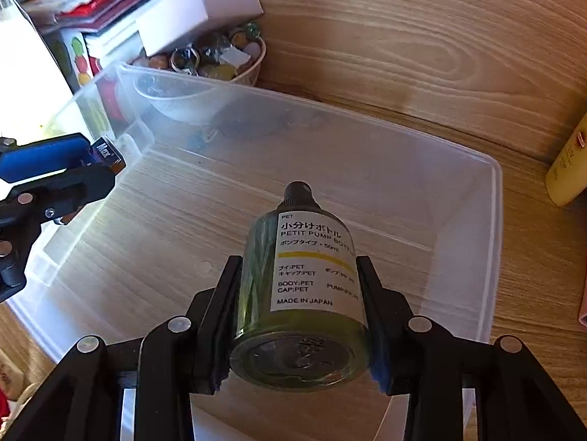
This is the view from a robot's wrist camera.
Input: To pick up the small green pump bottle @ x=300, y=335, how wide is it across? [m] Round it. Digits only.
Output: 0.04
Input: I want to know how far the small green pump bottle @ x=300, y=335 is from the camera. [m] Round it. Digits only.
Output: 0.07
